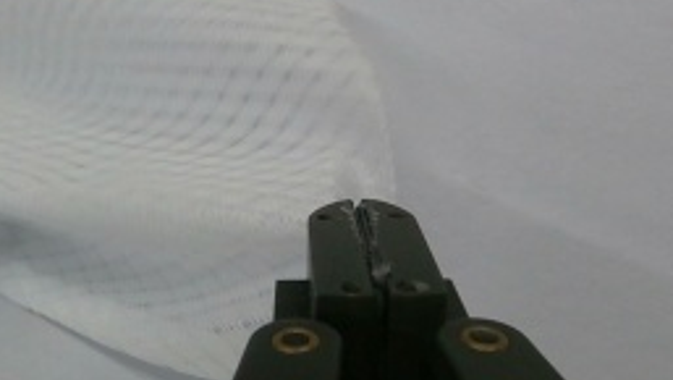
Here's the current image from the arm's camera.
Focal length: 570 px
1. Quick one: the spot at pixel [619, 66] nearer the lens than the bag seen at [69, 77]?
Yes
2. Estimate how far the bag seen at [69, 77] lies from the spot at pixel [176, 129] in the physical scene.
I get 45 millimetres.
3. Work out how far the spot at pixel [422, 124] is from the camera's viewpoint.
Depth: 158 millimetres.
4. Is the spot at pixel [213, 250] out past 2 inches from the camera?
Yes
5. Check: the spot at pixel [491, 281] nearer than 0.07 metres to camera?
No
